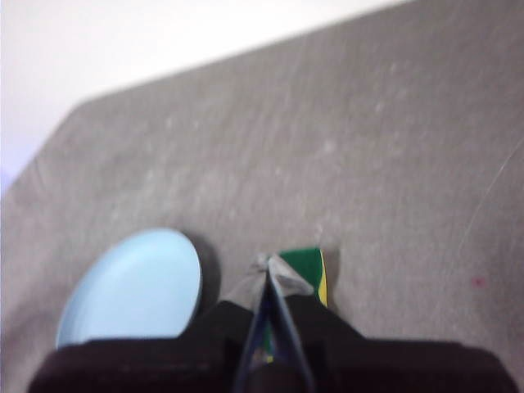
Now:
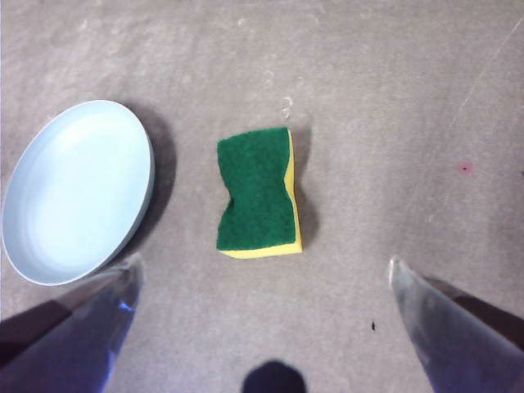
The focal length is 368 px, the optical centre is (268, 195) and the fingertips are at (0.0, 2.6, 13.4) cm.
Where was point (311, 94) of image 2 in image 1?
[338, 223]
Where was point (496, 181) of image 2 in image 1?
[508, 293]
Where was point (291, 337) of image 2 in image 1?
out of view
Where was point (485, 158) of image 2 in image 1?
[495, 274]
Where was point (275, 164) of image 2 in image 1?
[310, 278]
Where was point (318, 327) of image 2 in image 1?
out of view
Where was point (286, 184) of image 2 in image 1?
[320, 296]
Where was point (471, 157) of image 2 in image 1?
[482, 273]
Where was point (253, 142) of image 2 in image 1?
[290, 258]
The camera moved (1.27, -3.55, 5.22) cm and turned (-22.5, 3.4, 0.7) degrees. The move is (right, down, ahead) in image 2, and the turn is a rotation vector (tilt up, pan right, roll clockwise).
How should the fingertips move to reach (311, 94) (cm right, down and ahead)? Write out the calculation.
Match in image 1: (338, 223)
Lens distortion: small
Corrected for the turn = (338, 223) rotated by (22.5, -3.4, -0.7) degrees = (318, 74)
Parallax in y = 74 - 94 = -20 px
Pixels from centre = 74 - 195 = -121 px
Depth = (focal length * move down - pixels from centre * move ahead) / parallax = (368 * (-3.55) - (-121) * 5.22) / (-20) = (-1306.4 - (-631.62)) / (-20) = -674.78 / (-20) = 33.7 cm
Right of the camera = (x - centre x) * depth / focal length = (311 - 268) * 33.7 / 368 = 3.9 cm
Down from the camera = (y - centre y) * depth / focal length = (94 - 195) * 33.7 / 368 = -9.2 cm
From the fingertips = (right, down, depth) - fingertips = (3.9, -9.2, 33.7) - (0.0, 2.6, 13.4) = (3.9, -11.8, 20.3) cm
Would the fingertips close on that exact spot? no
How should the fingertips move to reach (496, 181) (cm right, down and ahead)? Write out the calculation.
Match in image 1: (508, 293)
Lens distortion: small
Corrected for the turn = (508, 293) rotated by (22.5, -3.4, -0.7) degrees = (473, 142)
Parallax in y = 142 - 181 = -39 px
Pixels from centre = 142 - 195 = -53 px
Depth = (focal length * move down - pixels from centre * move ahead) / parallax = (368 * (-3.55) - (-53) * 5.22) / (-39) = (-1306.4 - (-276.66)) / (-39) = -1029.74 / (-39) = 26.4 cm
Right of the camera ~ 16.2 cm
Down from the camera ~ -1.0 cm
From the fingertips = (right, down, depth) - fingertips = (16.2, -1.0, 26.4) - (0.0, 2.6, 13.4) = (16.2, -3.6, 13.0) cm
Would the fingertips close on that exact spot? no
